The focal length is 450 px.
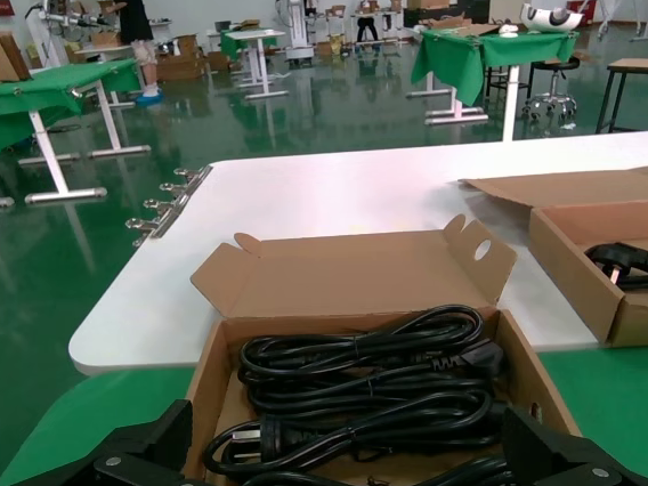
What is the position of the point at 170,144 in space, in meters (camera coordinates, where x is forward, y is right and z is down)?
(3.894, -1.337, -0.860)

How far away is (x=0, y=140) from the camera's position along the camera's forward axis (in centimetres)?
267.1

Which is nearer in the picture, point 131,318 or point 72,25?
point 131,318

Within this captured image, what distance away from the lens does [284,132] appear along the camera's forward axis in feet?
12.849

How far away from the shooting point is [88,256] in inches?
89.19

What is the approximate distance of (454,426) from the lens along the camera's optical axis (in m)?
0.280

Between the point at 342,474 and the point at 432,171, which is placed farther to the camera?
the point at 432,171

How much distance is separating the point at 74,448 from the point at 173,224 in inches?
14.91

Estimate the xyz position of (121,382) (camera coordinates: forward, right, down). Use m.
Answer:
(0.390, -0.177, 0.122)

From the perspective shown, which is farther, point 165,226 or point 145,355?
point 165,226

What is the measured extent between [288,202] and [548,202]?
1.181 feet

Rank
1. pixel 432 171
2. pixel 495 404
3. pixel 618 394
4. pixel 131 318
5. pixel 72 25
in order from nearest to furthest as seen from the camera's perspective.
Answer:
pixel 495 404
pixel 618 394
pixel 131 318
pixel 432 171
pixel 72 25

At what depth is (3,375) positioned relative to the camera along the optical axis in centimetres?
155.2

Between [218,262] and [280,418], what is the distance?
19.1 centimetres

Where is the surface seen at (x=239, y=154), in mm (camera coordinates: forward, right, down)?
(3467, -657, -685)

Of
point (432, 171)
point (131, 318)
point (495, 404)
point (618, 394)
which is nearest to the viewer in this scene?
point (495, 404)

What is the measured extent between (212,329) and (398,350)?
15.2cm

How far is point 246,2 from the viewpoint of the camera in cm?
634.4

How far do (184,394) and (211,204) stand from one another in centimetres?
39.3

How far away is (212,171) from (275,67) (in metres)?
6.040

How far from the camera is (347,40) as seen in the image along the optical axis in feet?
21.498

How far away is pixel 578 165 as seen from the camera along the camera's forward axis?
680 millimetres

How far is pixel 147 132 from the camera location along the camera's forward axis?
4.322 metres
